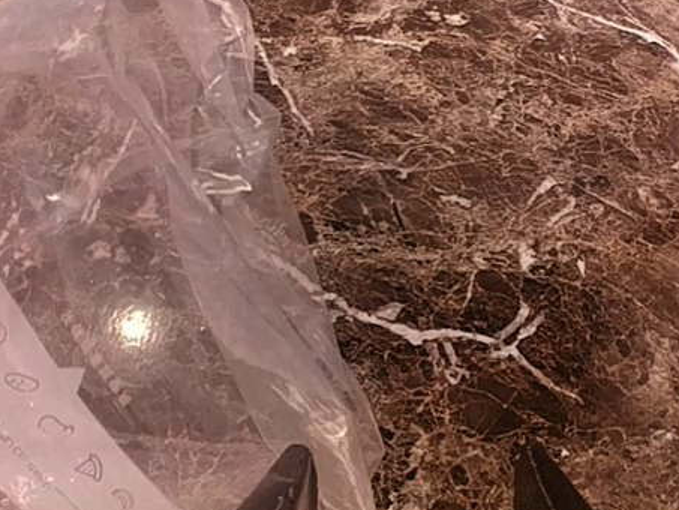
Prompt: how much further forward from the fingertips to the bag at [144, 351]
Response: 4.1 in

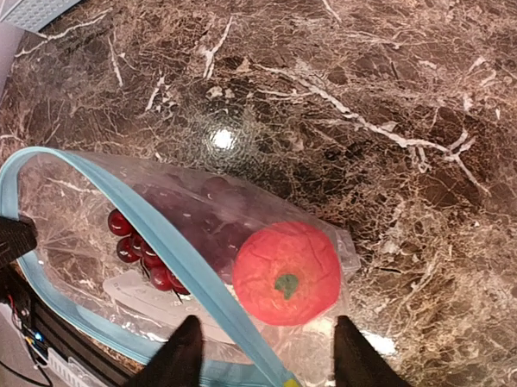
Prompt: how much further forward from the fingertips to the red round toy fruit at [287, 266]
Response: 1.9 in

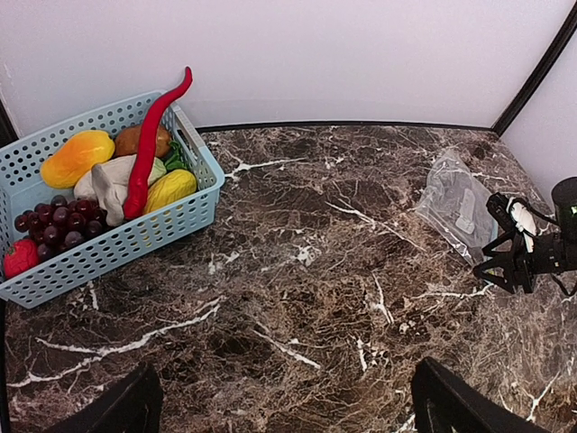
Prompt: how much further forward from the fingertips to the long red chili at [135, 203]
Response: 8.8 in

